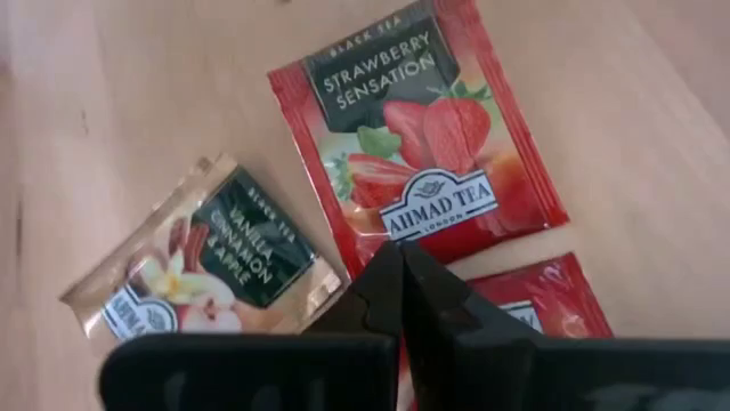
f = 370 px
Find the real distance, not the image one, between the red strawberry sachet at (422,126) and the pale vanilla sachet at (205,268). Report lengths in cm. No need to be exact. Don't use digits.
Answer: nine centimetres
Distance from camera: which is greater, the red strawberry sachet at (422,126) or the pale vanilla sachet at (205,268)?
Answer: the pale vanilla sachet
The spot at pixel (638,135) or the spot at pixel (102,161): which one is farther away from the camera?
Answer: the spot at pixel (102,161)
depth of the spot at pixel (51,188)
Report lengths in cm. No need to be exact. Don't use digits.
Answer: fifteen centimetres
